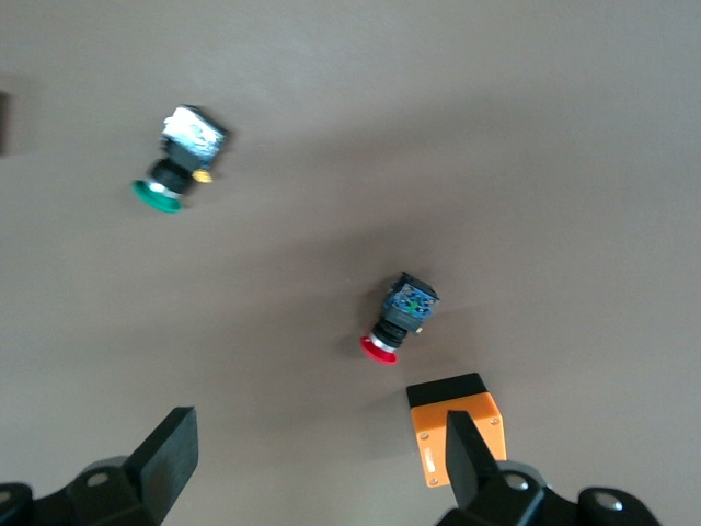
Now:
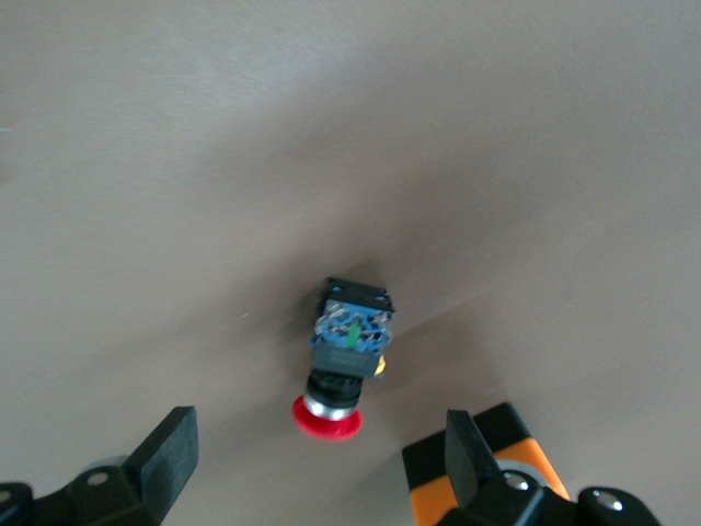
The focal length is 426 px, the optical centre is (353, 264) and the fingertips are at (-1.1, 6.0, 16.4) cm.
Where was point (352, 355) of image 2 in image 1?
[409, 317]
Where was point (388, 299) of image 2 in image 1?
[434, 292]
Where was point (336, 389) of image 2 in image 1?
[393, 334]
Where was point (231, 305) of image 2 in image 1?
[338, 268]
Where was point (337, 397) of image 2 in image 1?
[392, 339]
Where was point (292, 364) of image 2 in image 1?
[364, 316]
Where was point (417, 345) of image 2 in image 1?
[438, 324]
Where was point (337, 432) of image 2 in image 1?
[385, 359]
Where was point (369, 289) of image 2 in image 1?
[424, 284]
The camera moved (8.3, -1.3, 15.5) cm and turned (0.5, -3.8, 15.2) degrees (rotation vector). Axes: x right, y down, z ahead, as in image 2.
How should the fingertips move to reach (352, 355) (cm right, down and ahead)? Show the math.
Match in image 1: (409, 317)
Lens distortion: small
Without the rotation = (409, 317) rotated by (-0.5, 3.8, -15.2) degrees = (450, 301)
Shift in x = 450 − 352 = 98 px
Pixels from centre = 450 − 353 = 97 px
Depth = (focal length × move right − pixels from centre × move ahead) / shift = (426 × 8.3 − 97 × 15.5) / 98 = (3535.8 − 1503.5) / 98 = 2032.3 / 98 = 20.7 cm
Right of the camera = (x − centre x) × depth / focal length = (352 − 353) × 20.7 / 426 = 0.0 cm
Down from the camera = (y − centre y) × depth / focal length = (355 − 264) × 20.7 / 426 = 4.4 cm
Offset = (right, down, depth) − fingertips = (0.0, 4.4, 20.7) − (-1.1, 6.0, 16.4) = (1.1, -1.6, 4.3) cm
Would closing now pinch that exact spot? no
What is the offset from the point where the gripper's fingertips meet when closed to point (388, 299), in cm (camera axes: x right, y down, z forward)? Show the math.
Match in image 1: (434, 292)
Lens distortion: small
Without the rotation = (434, 292) rotated by (-0.5, 3.8, -15.2) degrees = (469, 270)
Shift in x = 469 − 388 = 81 px
Pixels from centre = 469 − 353 = 116 px
Depth = (focal length × move right − pixels from centre × move ahead) / shift = (426 × 8.3 − 116 × 15.5) / 81 = (3535.8 − 1798) / 81 = 1737.8 / 81 = 21.5 cm
Right of the camera = (x − centre x) × depth / focal length = (388 − 353) × 21.5 / 426 = 1.8 cm
Down from the camera = (y − centre y) × depth / focal length = (299 − 264) × 21.5 / 426 = 1.8 cm
Offset = (right, down, depth) − fingertips = (1.8, 1.8, 21.5) − (-1.1, 6.0, 16.4) = (2.9, -4.2, 5.1) cm
Would closing now pinch that exact spot? no
